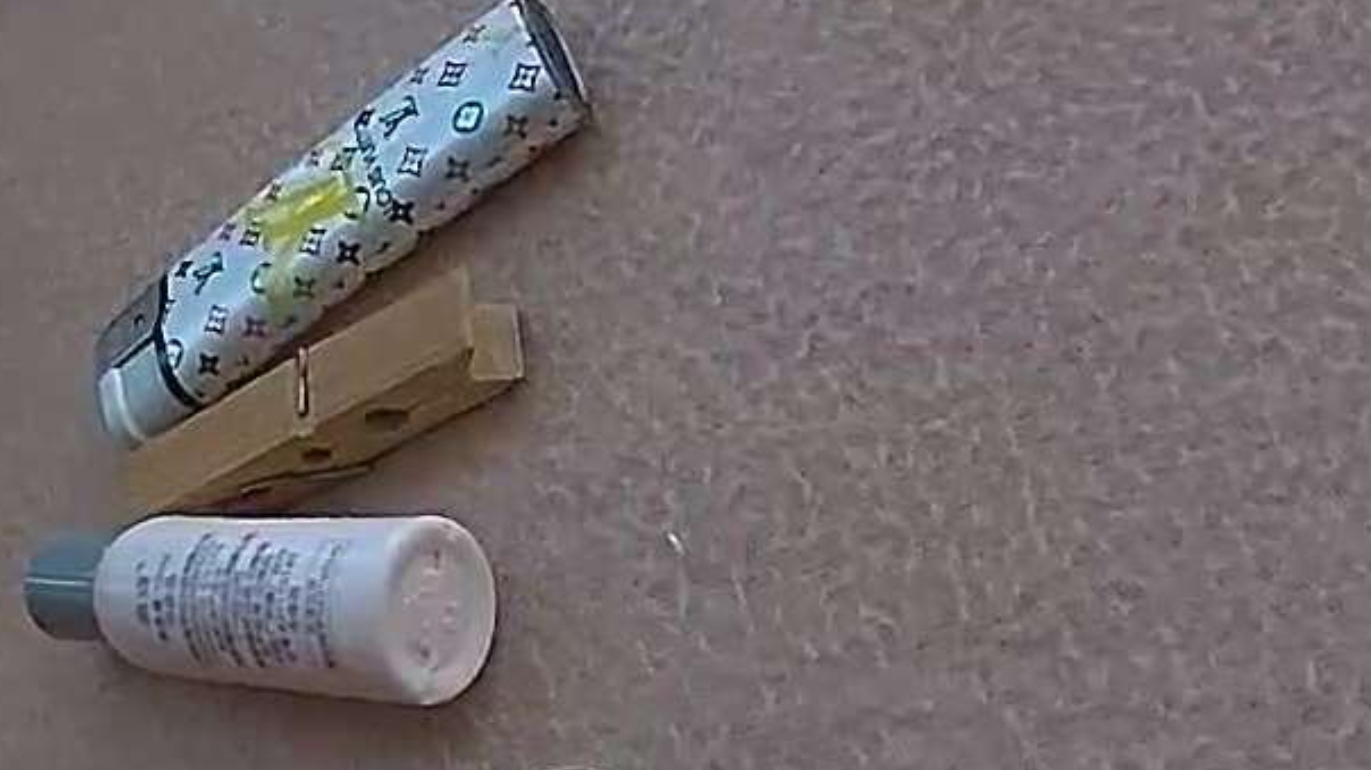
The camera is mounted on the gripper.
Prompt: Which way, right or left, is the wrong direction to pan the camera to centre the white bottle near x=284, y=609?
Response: Right.

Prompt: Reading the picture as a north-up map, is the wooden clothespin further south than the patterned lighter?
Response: Yes.

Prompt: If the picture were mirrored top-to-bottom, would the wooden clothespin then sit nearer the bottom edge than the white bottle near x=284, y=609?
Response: Yes.

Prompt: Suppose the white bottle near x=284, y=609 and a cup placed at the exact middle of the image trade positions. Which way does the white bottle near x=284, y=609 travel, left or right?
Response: Right.

